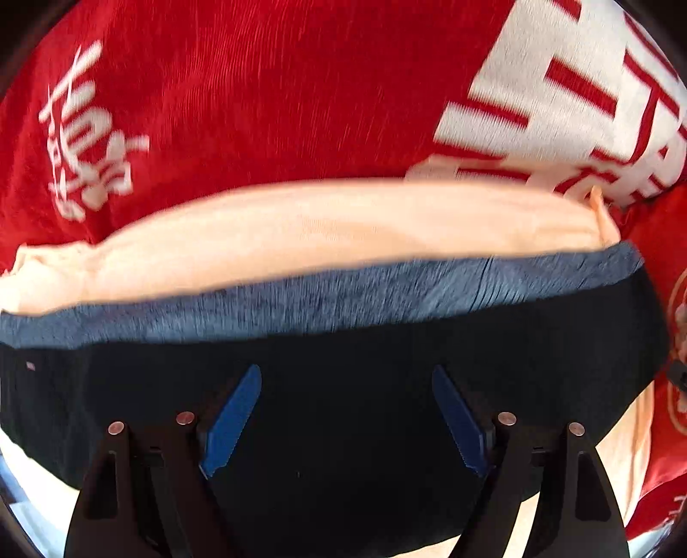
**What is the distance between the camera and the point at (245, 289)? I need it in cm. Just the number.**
16

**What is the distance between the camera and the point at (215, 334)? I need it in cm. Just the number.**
15

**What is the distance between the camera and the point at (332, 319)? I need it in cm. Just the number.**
15

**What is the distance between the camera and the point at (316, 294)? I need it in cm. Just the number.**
16

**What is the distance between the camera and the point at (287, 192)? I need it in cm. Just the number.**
14

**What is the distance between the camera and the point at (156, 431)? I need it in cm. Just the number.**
6

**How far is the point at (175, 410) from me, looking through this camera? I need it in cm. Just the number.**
14

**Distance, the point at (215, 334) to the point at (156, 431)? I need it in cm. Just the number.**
9

